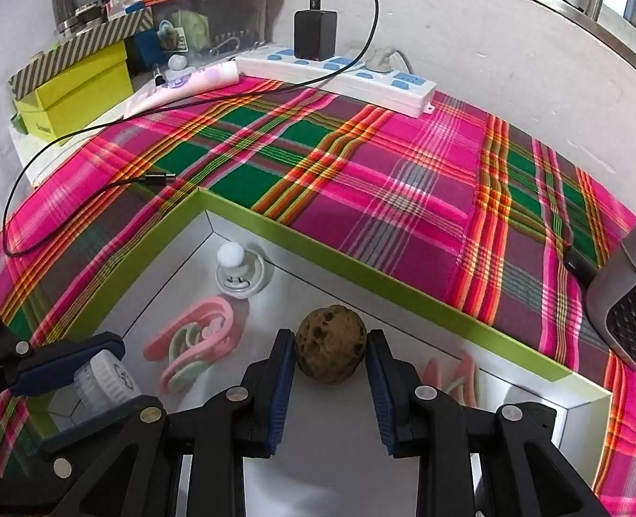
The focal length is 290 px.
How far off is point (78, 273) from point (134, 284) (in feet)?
0.252

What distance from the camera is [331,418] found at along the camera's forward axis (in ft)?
0.361

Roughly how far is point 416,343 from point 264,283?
80 millimetres

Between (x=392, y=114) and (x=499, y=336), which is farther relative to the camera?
(x=392, y=114)

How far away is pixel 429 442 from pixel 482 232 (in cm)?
15.9

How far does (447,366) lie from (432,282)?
0.049 metres

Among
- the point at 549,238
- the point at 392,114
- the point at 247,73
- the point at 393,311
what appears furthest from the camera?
the point at 247,73

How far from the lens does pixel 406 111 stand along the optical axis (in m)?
0.260

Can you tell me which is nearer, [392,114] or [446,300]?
[446,300]

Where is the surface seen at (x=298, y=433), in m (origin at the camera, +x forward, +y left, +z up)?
(0.106, 0.009, -0.073)

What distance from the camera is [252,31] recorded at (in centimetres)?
39.6

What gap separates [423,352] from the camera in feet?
0.409

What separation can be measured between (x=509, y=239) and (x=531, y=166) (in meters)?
0.143

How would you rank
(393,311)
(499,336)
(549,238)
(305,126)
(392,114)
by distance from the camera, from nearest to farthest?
(499,336) → (393,311) → (549,238) → (305,126) → (392,114)

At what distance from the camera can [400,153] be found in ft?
0.720

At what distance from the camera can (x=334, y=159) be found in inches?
8.23

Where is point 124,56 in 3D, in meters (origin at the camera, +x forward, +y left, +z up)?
(0.268, 0.278, 0.289)

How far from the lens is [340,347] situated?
0.343ft

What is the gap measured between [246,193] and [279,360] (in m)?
0.123

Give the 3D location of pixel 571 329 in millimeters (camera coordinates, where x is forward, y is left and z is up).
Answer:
(133, -168, -46)

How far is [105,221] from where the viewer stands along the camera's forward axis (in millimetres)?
172

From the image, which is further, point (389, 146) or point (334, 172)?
point (389, 146)

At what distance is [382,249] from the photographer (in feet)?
0.534
